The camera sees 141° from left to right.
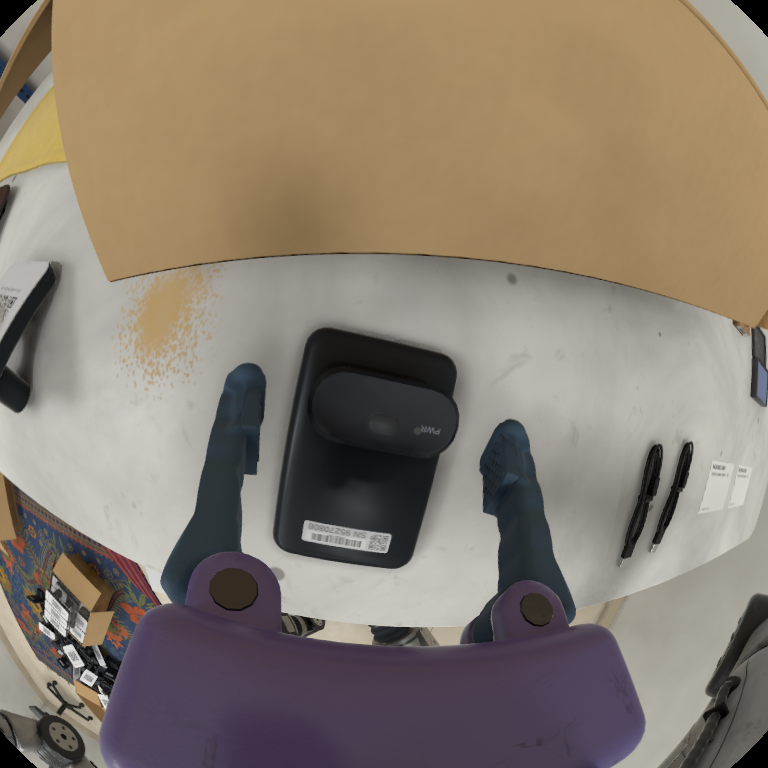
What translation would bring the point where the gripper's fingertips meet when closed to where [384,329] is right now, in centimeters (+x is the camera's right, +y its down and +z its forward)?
(0.2, -4.9, 5.3)

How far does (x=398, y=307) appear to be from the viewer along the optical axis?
0.620 feet

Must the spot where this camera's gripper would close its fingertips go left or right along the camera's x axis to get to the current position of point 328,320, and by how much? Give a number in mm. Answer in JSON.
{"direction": "left", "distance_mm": 32}

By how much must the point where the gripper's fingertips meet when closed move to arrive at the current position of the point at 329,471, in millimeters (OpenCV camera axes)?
(-29, 33, 31)

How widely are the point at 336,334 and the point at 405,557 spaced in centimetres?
13.9

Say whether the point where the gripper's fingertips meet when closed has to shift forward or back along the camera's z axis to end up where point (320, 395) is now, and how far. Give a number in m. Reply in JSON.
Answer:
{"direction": "back", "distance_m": 0.018}

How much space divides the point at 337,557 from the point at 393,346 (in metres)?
0.129

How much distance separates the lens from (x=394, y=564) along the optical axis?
0.561 feet

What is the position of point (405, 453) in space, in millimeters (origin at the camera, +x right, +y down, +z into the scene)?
(9, 28, 123)

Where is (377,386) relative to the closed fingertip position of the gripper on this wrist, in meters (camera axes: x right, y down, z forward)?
(-0.001, -0.015, -0.015)

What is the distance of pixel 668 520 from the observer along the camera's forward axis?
0.223m

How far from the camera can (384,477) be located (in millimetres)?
169

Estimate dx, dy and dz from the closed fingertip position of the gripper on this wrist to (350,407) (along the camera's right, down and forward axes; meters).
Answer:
(-0.012, -0.007, -0.016)

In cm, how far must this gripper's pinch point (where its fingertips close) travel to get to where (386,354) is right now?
4.6

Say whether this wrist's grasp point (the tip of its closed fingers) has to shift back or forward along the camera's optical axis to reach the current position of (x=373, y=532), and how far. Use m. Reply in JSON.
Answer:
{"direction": "forward", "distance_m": 0.034}

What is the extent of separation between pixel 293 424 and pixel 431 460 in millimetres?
80

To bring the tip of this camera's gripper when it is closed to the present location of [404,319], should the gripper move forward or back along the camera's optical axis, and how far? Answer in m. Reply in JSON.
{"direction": "forward", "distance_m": 0.055}

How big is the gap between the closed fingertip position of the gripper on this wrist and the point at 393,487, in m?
0.056

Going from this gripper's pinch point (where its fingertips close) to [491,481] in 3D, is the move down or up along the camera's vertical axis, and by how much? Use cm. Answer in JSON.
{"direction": "down", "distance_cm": 2.3}

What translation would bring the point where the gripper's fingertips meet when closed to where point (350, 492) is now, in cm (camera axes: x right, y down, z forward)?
(-1.8, 4.5, 3.2)
